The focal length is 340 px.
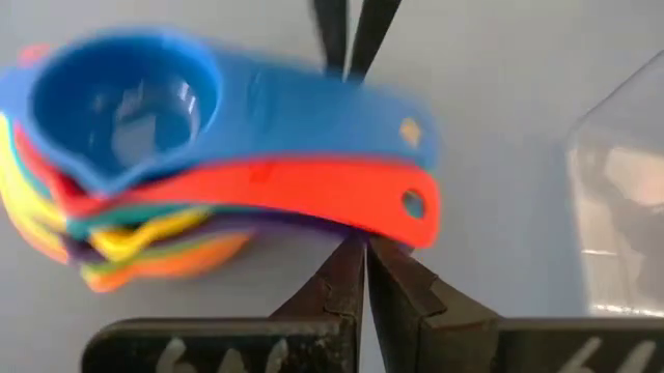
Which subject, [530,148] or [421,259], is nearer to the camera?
[421,259]

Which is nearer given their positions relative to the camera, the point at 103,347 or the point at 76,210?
the point at 103,347

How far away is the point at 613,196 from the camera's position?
0.201 meters

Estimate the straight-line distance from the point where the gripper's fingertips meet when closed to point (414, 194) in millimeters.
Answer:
25

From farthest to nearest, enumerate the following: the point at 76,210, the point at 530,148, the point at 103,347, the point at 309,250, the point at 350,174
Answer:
the point at 530,148
the point at 309,250
the point at 350,174
the point at 76,210
the point at 103,347

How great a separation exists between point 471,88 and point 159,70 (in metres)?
0.178

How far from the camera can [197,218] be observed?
0.090m

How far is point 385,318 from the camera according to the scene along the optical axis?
3.21 inches

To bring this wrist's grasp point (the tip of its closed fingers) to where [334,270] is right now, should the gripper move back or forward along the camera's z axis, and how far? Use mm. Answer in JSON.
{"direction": "back", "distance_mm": 33}

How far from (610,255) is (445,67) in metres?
0.144

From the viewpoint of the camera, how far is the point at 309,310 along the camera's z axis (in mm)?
60

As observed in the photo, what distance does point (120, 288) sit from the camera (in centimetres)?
13.7

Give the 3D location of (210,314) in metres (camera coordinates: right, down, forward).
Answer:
(-0.052, 0.052, 0.139)

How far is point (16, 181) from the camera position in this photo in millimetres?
89

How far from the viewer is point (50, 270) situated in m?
0.135

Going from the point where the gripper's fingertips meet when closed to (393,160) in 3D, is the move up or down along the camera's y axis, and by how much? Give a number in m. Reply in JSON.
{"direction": "up", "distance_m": 0.029}

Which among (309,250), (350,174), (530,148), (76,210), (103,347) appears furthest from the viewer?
(530,148)

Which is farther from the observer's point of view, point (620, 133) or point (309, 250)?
point (620, 133)

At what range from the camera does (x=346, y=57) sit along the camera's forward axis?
12.0 centimetres

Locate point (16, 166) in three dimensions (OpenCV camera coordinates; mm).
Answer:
(-84, -6, 87)

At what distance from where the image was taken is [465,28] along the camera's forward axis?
23.0cm

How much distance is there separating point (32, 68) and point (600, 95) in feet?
0.993

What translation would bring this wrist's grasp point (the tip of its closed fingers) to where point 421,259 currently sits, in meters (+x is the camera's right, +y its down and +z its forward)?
(0.033, 0.015, 0.056)

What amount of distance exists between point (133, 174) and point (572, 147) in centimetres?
23.7

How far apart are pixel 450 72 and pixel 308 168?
15.8cm

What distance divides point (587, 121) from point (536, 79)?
0.043 meters

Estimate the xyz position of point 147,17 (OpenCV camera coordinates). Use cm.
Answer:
(-10.5, -9.7, 18.6)
